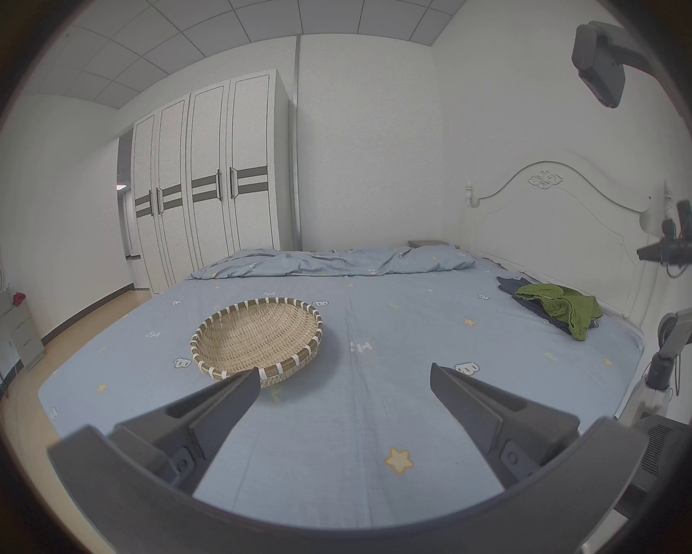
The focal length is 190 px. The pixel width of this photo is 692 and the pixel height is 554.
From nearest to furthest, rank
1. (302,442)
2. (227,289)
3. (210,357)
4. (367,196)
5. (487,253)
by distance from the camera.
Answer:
(302,442) < (210,357) < (227,289) < (487,253) < (367,196)

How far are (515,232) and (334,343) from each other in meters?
1.255

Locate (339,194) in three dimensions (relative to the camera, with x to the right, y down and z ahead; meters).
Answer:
(-0.065, -0.824, 1.765)

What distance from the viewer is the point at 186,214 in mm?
1205

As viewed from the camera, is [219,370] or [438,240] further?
[438,240]

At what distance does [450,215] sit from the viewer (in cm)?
171.8

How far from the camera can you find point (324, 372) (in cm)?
33.3

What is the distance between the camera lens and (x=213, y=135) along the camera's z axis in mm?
1034

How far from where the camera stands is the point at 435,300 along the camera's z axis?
0.608 m

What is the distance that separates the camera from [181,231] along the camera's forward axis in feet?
4.085

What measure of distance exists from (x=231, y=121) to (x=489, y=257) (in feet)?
7.128

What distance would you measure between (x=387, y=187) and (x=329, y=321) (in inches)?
66.96

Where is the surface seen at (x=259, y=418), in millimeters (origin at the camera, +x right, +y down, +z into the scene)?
(-132, 216, 229)

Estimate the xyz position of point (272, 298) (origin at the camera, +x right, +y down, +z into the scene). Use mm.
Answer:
(-196, 55, 480)

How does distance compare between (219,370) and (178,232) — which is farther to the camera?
(178,232)

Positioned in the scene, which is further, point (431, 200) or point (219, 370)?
point (431, 200)

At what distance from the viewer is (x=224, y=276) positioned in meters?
0.886

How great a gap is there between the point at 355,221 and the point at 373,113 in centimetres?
116.8

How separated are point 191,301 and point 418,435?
2.738 feet

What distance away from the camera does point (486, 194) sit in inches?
43.56

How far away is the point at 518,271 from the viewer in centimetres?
88.4

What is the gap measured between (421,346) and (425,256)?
2.315ft

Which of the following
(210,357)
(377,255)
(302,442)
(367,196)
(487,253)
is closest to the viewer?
(302,442)
